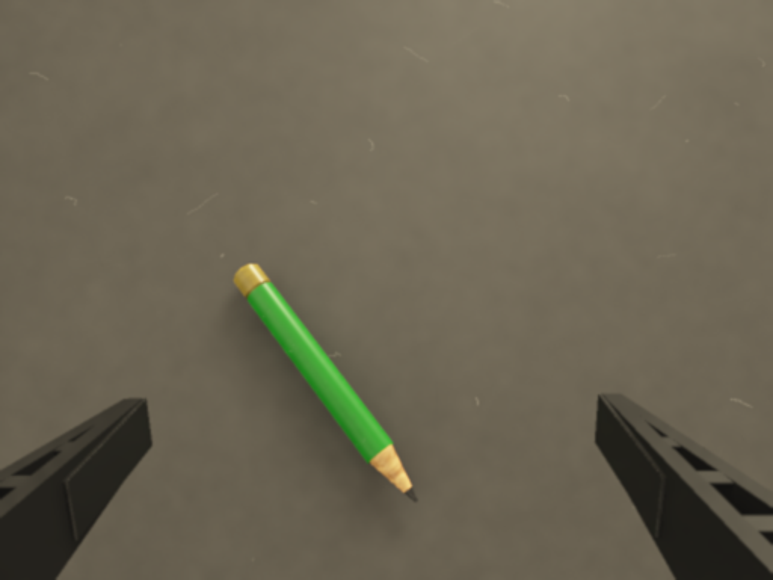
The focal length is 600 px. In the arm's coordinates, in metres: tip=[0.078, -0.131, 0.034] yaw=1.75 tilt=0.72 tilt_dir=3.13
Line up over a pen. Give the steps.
Pen: at (322, 375)
Going straight down, the gripper lands at: (348, 469)
Gap right in the picture ≈ -0.009 m
Gap up in the picture ≈ 0.027 m
Picture right, in the arm's axes = (cos(yaw), sin(yaw)) = (cos(1.75), sin(1.75)) = (-0.178, 0.984)
Picture up, in the arm's axes = (-sin(yaw), cos(yaw)) = (-0.984, -0.178)
Move = gap right × picture right + gap up × picture up = -0.009 × (-0.178, 0.984) + 0.027 × (-0.984, -0.178) = (-0.025, -0.014) m
Target = tip + move = (0.078, -0.131) + (-0.025, -0.014) = (0.053, -0.145) m
Distance to move = √((-0.025)² + (-0.014)²) = 0.029 m
Lined up to begin with (within 0.02 m)? 0.029 ≥ 0.02, so no
